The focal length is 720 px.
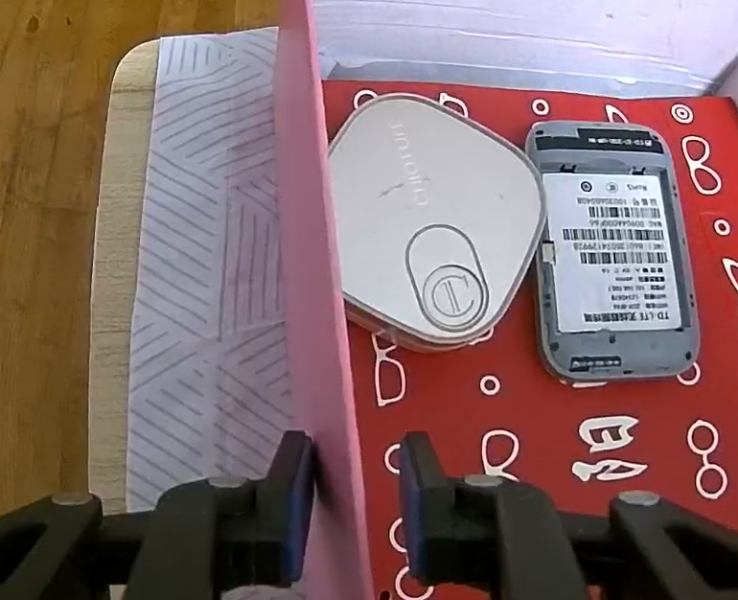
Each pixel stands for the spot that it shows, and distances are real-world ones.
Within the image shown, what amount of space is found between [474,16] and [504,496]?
0.195 m

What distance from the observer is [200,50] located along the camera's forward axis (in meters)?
0.275

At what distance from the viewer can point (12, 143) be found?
1018mm

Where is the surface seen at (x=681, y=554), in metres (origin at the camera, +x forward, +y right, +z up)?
(0.082, 0.040, -0.033)

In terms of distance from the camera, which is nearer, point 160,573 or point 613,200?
point 160,573

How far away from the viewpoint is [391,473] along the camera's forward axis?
0.706ft

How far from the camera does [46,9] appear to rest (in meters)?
1.119

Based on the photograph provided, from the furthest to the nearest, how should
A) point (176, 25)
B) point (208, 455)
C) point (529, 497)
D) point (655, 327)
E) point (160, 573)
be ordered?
point (176, 25), point (655, 327), point (208, 455), point (529, 497), point (160, 573)

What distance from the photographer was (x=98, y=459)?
218 millimetres

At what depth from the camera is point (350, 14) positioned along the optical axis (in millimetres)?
238

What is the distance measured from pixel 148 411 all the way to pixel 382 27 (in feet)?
0.510

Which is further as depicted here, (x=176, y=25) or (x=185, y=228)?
(x=176, y=25)

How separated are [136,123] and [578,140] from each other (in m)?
0.169

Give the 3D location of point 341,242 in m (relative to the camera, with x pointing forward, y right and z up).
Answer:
(0.217, -0.008, 0.018)

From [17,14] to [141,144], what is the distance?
1105 mm

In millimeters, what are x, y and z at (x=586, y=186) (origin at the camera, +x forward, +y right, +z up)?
(254, 80, 42)

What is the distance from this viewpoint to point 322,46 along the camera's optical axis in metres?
0.250

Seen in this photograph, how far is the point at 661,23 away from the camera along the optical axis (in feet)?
0.821

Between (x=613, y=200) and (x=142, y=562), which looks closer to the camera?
(x=142, y=562)

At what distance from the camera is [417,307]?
21.6 centimetres

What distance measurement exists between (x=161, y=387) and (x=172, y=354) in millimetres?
12

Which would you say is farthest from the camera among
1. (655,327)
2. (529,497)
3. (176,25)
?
(176,25)
